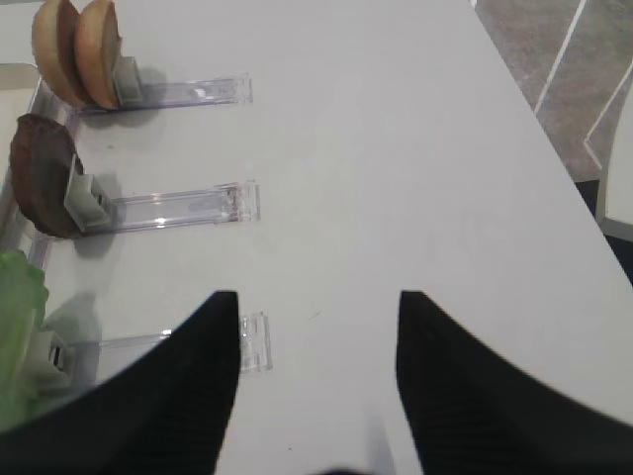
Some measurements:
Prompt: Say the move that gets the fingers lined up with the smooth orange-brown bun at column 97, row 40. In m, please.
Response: left 0.182 and up 0.060

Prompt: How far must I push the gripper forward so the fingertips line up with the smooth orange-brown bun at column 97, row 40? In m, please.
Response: 0.329

